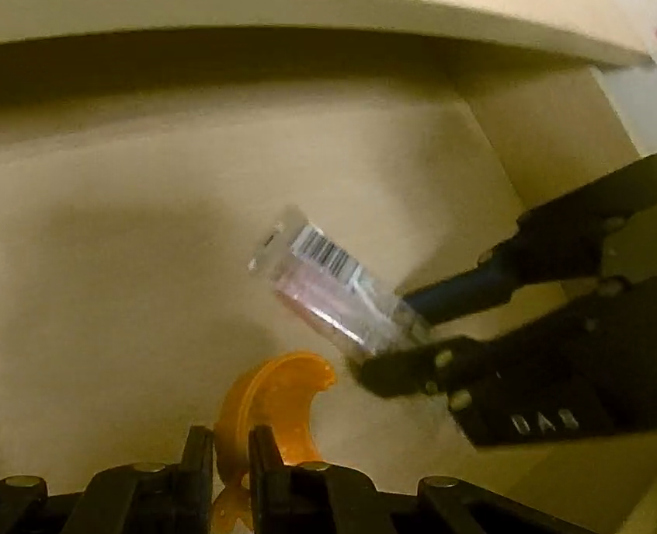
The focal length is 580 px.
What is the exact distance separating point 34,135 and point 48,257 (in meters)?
0.052

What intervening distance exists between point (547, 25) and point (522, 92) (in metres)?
0.115

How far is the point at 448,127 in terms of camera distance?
337 millimetres

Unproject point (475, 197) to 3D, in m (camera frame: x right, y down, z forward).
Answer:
(0.084, -0.040, 0.327)

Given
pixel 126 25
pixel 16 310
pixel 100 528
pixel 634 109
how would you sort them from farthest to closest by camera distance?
pixel 634 109 > pixel 16 310 > pixel 126 25 > pixel 100 528

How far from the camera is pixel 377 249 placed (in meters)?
0.274

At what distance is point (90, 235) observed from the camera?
204mm

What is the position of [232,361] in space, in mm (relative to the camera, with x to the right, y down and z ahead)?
(-36, 36, 219)

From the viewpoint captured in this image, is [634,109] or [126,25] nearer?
[126,25]

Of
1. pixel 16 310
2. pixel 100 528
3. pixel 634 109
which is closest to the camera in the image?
pixel 100 528

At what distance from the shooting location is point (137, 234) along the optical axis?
0.704ft

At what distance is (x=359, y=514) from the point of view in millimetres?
84

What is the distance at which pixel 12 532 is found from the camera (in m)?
0.070

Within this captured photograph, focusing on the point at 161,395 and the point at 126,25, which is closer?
the point at 126,25

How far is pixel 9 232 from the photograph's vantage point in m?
0.187

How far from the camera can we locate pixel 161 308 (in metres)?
0.210

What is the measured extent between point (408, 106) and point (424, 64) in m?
0.045

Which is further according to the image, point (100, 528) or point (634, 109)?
point (634, 109)

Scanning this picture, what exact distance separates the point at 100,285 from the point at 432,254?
0.162 metres

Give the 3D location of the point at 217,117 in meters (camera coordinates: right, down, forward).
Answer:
(-0.048, -0.066, 0.252)

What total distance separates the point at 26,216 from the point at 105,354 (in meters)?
0.059

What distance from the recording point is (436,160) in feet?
1.048

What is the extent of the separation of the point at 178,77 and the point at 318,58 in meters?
0.085
